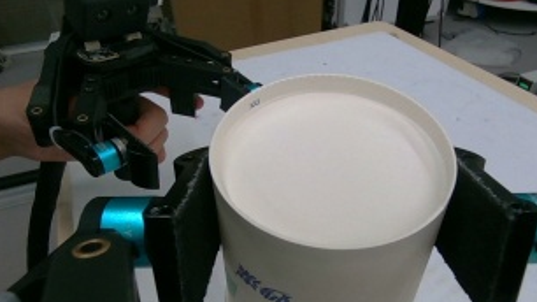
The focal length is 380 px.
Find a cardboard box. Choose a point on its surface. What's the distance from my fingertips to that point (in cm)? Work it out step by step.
Where the fingertips would meet: pixel (324, 216), depth ≈ 11.2 cm
Cardboard box: pixel (234, 14), depth ≈ 177.6 cm
Forward = object depth - fingertip depth = 177.6 - 11.2 = 166.4 cm
Right of the fingertips ≈ -29.1 cm
Down from the fingertips ≈ -84.4 cm
Total distance = √(forward² + right² + down²) = √(166.4² + (-29.1)² + (-84.4)²) = 188.8 cm
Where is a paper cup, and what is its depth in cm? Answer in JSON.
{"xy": [288, 153], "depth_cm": 9.2}
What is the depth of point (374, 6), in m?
1.228
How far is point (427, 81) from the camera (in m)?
0.509
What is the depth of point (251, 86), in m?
0.258
